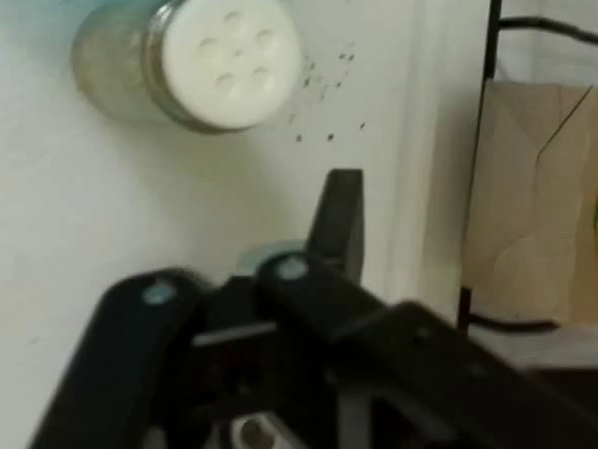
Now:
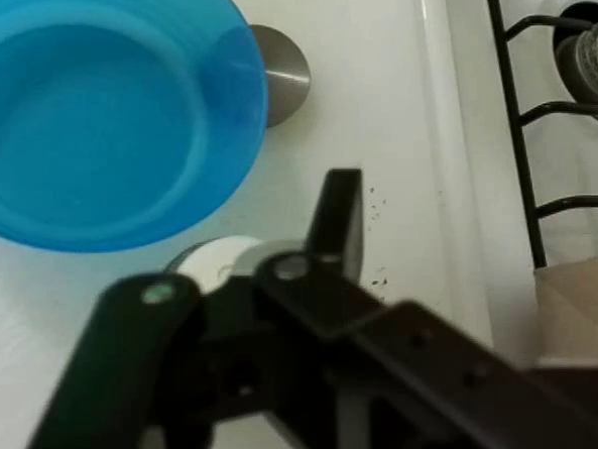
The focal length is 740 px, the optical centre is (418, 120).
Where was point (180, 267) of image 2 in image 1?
[190, 5]
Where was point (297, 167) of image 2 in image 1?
out of view
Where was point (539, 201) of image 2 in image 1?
[504, 12]
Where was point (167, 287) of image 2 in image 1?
on the gripper
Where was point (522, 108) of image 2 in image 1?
out of view
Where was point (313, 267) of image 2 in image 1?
on the gripper
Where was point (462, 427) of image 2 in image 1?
on the gripper
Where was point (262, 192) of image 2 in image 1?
out of view
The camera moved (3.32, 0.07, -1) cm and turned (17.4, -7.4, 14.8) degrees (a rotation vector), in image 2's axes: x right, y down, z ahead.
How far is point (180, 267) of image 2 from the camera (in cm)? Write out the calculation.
In image 1: (190, 5)
Lens distortion: small
Corrected for the turn = (190, 5) rotated by (-17.4, 7.4, -14.8) degrees = (297, 278)
Shift in x = 297 − 180 = 117 px
Pixels from centre = 297 − 418 = -121 px
Depth = (focal length × move right − pixels from centre × move ahead) ÷ shift = (740 × 3.32 − (-121) × (-1)) ÷ 117 = (2456.8 − 121) ÷ 117 = 2335.8 ÷ 117 = 20.0 cm
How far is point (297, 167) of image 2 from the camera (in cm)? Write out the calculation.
In image 1: out of view, so can't triangulate
Depth by eye ≈ 32.4 cm
